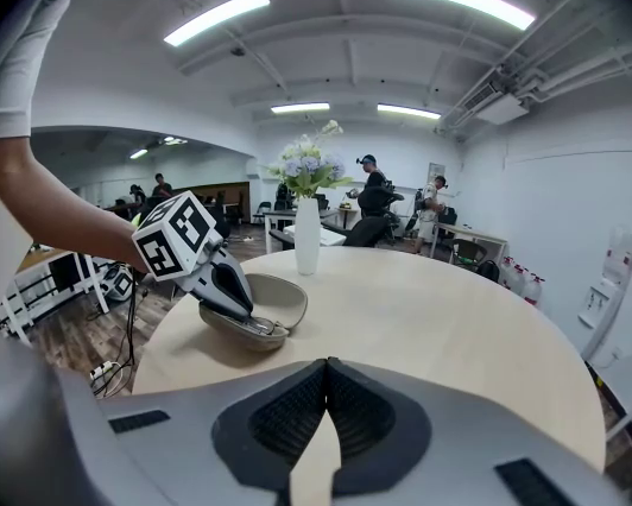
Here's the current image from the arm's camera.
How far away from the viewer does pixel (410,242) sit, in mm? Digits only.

4091

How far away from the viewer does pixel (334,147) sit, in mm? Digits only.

4111

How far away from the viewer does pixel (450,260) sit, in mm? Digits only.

2316

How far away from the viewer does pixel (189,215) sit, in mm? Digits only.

191

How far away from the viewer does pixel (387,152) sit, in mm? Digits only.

3847

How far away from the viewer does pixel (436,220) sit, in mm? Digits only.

2821

